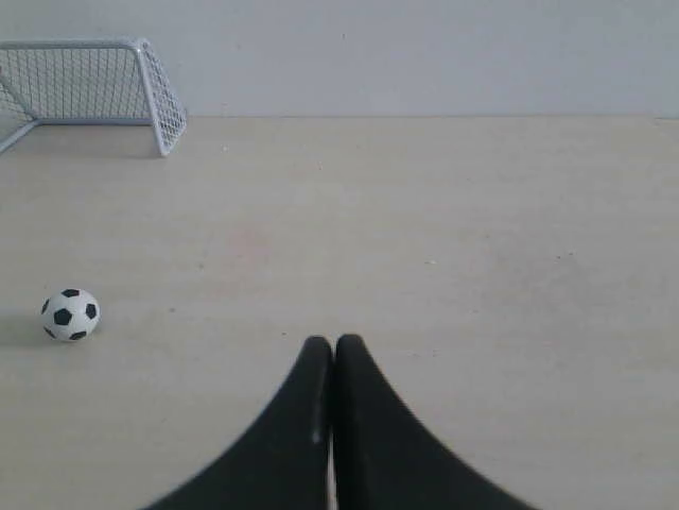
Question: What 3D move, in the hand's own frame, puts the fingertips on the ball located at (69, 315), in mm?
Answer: You'd move 172 mm to the left, 97 mm down and 203 mm forward.

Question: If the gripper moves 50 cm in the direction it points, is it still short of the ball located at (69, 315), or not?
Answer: No.

